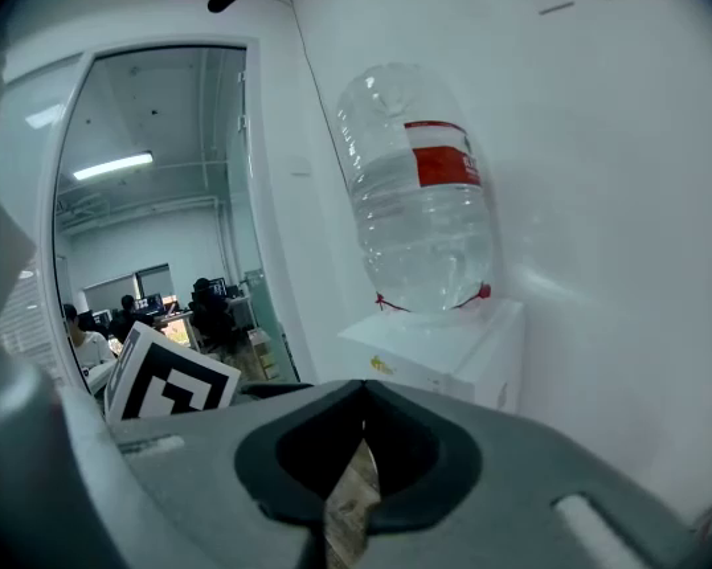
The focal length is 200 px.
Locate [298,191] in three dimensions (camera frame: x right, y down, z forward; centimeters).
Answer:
(-26.0, -41.5, 82.6)

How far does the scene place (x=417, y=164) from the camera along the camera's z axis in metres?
0.239

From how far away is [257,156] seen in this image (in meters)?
0.730

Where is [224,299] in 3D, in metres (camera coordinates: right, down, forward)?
(-2.212, 0.265, 3.037)

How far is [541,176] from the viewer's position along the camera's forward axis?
0.257 metres

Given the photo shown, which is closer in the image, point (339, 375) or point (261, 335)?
point (339, 375)

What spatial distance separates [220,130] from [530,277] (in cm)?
355.9

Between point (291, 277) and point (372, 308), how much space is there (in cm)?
36.2

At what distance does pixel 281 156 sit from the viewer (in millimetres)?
781

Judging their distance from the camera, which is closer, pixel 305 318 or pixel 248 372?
pixel 305 318

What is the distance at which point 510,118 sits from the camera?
0.259 m

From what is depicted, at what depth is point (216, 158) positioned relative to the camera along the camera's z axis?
8.163 ft

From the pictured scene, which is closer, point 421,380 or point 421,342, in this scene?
point 421,380

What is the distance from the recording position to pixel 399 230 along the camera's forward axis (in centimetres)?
27.8

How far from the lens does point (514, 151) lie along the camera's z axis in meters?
0.281

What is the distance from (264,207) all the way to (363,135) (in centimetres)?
62.5

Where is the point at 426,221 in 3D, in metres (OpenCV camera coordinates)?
(0.097, -0.086, 0.256)

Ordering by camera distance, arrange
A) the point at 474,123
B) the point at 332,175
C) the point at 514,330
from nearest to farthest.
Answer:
the point at 514,330 → the point at 474,123 → the point at 332,175

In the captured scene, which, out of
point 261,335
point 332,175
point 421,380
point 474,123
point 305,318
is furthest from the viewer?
point 261,335

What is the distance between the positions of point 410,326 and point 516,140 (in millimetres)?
423

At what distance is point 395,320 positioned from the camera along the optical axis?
1.265 ft

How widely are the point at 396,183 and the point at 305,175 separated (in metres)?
0.741

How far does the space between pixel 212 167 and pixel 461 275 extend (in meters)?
3.986
